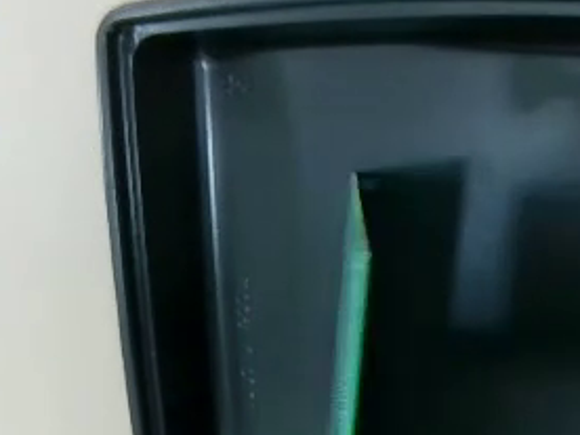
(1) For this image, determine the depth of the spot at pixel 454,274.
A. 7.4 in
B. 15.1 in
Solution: A
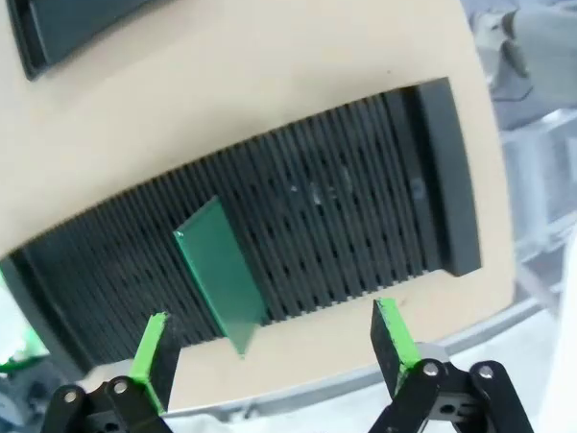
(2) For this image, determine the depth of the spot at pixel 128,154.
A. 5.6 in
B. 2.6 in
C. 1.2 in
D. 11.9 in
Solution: D
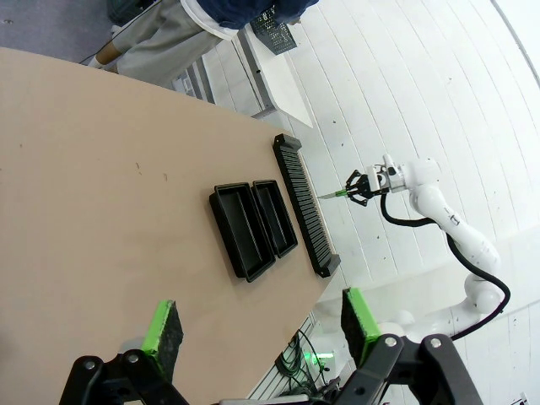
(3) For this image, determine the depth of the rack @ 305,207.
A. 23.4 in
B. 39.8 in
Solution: B
